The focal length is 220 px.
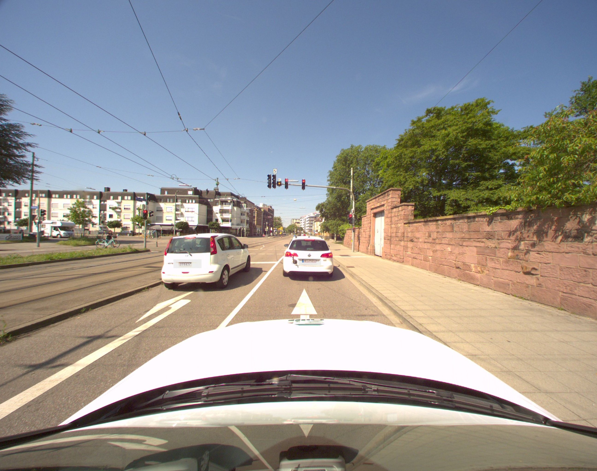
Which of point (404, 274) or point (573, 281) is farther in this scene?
point (404, 274)

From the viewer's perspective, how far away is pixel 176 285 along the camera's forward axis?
20.7 feet

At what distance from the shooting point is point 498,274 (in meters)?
5.38

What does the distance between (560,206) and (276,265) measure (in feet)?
29.4

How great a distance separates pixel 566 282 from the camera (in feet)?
13.0

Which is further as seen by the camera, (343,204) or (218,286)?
(343,204)

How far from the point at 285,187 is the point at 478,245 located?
47.7ft

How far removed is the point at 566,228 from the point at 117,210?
85.0 meters

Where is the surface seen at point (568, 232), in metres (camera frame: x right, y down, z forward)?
(4.69, -0.04, 3.95)

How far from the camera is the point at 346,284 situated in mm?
6741

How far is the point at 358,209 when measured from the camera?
1033 inches

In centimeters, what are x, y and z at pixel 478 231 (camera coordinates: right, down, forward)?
(474, -6, 602)

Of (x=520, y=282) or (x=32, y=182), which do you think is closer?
(x=520, y=282)

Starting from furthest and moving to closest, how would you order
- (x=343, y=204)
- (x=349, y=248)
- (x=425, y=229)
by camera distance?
1. (x=343, y=204)
2. (x=349, y=248)
3. (x=425, y=229)

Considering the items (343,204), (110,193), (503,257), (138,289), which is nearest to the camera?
(503,257)

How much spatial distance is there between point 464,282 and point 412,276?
1.36 meters

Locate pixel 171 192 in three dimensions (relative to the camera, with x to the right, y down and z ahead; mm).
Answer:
(-42375, -13287, 71992)

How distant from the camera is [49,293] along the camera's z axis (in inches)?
215

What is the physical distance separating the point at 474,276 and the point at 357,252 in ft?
37.9

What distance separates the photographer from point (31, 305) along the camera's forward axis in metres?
4.49

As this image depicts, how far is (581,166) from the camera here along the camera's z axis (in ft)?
11.9

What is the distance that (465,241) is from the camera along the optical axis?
21.4 ft

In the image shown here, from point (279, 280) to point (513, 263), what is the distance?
6.00 meters
